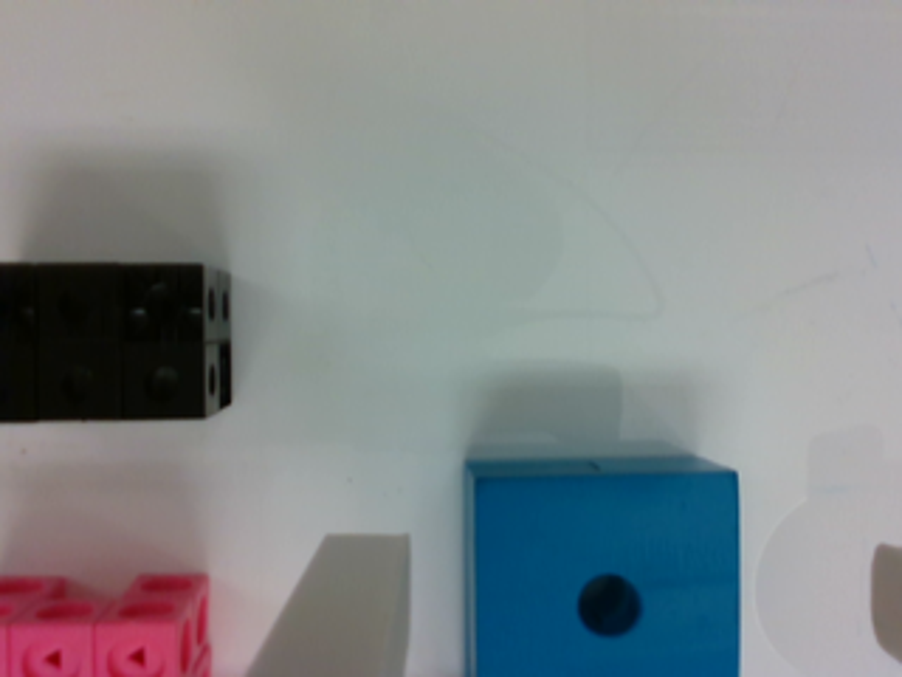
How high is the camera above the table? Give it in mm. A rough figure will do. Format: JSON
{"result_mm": 249}
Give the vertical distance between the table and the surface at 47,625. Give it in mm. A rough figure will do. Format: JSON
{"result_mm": 37}
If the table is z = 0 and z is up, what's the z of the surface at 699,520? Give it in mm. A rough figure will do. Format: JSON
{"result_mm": 28}
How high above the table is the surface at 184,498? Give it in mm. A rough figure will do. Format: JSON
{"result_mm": 0}
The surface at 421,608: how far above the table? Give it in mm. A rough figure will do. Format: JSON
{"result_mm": 0}
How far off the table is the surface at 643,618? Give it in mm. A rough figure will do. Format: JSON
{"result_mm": 28}
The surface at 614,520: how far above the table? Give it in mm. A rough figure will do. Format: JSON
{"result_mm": 29}
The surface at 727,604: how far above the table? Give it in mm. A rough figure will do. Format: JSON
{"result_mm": 28}
